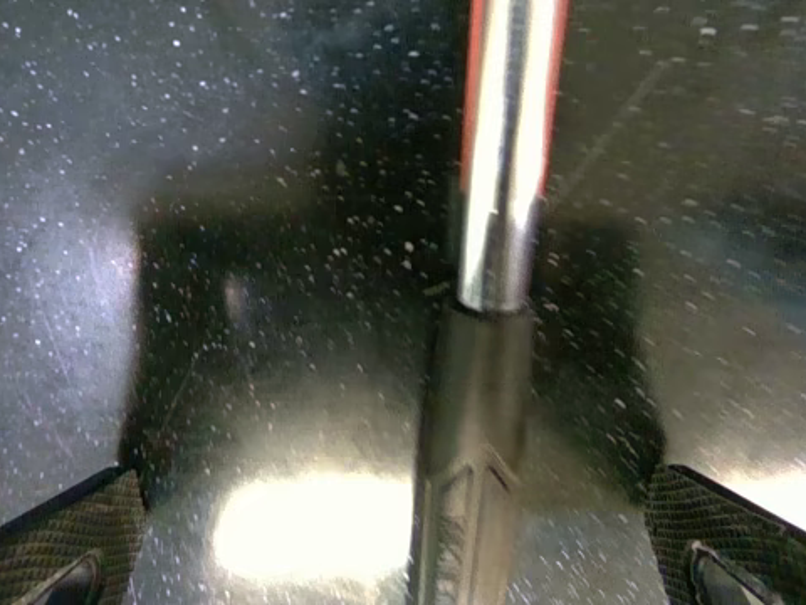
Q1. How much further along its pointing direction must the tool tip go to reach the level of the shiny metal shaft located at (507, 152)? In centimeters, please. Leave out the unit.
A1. 1.2

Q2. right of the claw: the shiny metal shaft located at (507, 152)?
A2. yes

